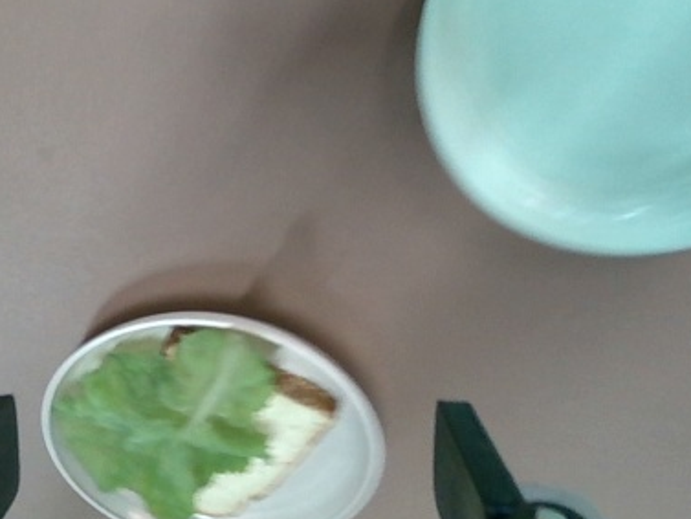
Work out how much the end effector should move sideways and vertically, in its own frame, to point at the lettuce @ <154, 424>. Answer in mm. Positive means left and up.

(+60, -126)

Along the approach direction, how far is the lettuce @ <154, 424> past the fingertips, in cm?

24.0

